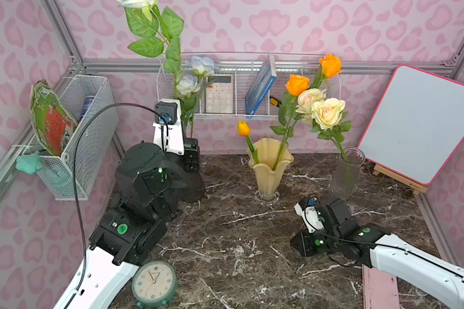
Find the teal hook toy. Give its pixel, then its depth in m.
(30, 163), 0.637 m
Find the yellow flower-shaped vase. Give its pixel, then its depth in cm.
(267, 177), 94.0 cm
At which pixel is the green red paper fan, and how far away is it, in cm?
(52, 123), 76.9 cm
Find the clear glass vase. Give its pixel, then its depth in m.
(351, 158), 1.002 m
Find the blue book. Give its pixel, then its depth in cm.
(259, 91), 91.3 cm
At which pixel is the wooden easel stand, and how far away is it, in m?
(416, 188), 1.075 m
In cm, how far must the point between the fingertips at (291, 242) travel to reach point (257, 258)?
15.1
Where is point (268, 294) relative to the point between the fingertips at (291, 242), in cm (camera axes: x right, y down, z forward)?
-6.3, 15.6, 2.5
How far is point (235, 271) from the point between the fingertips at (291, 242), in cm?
20.1
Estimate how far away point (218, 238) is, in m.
0.992
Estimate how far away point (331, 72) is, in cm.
85.7
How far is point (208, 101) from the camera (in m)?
0.973
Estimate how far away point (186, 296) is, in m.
0.871
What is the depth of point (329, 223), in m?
0.675
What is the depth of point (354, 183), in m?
1.123
